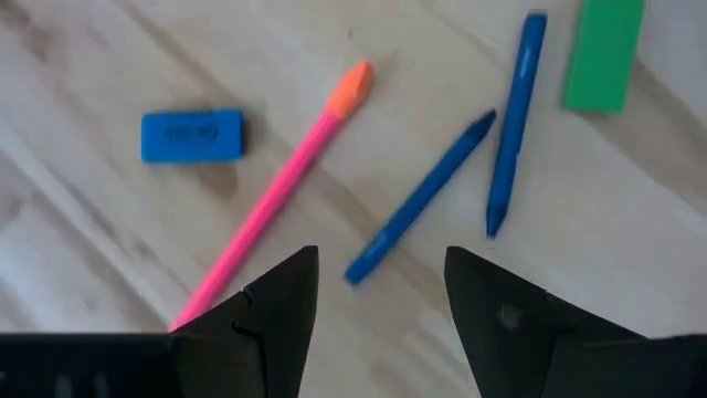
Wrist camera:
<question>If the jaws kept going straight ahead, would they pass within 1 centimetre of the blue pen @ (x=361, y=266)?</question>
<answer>no</answer>
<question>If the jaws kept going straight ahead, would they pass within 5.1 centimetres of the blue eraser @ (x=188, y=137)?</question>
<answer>no</answer>
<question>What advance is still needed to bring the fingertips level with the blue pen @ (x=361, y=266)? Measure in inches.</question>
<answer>approx. 1.3 inches</answer>
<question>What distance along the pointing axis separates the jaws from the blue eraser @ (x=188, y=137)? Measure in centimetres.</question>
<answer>approx. 6.0 centimetres</answer>
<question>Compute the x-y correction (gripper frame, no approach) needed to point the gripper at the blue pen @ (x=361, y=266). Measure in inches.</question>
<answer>0.3 inches left / 0.8 inches down</answer>
